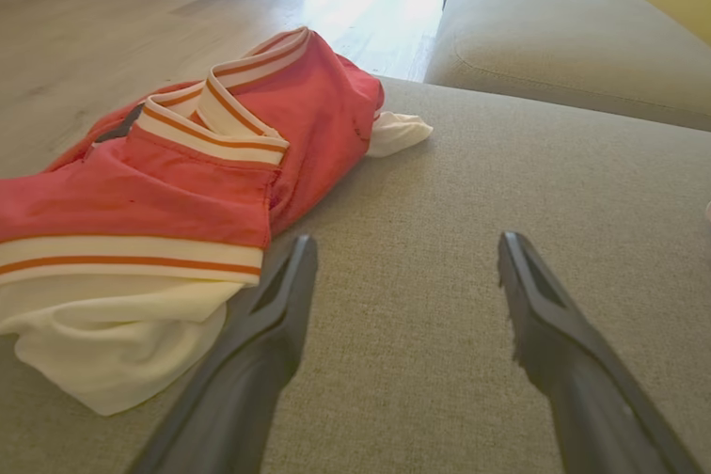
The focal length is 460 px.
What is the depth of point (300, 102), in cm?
28.1
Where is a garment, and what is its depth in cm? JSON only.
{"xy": [109, 247], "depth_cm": 19.4}
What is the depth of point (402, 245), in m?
0.264
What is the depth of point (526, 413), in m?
0.199
